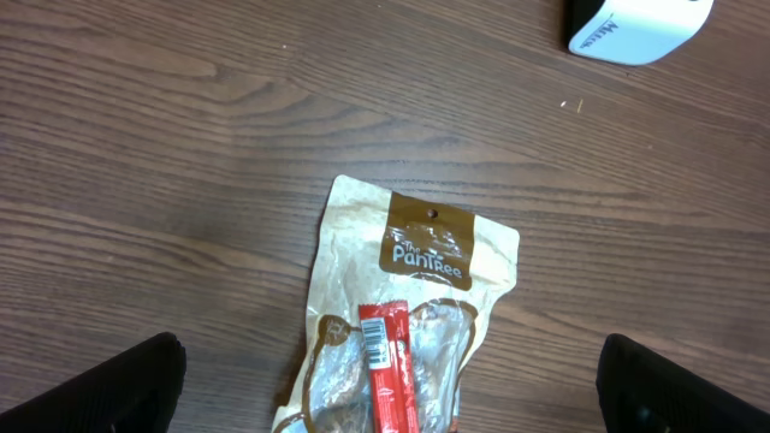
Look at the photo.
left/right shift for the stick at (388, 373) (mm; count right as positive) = +1
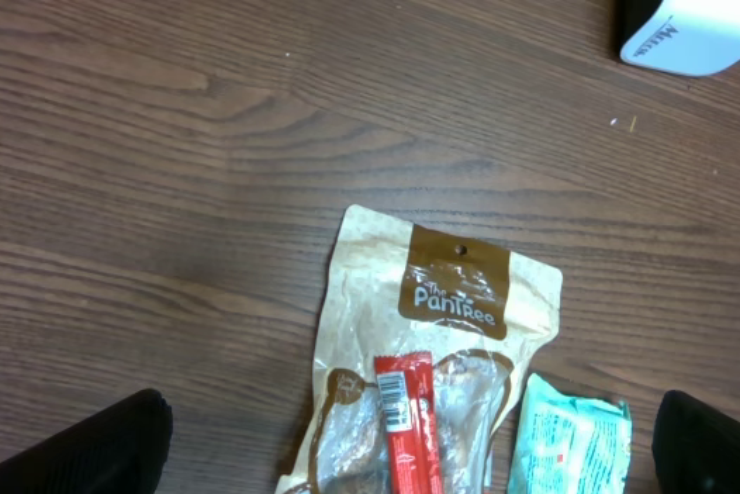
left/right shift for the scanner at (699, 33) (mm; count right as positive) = +192
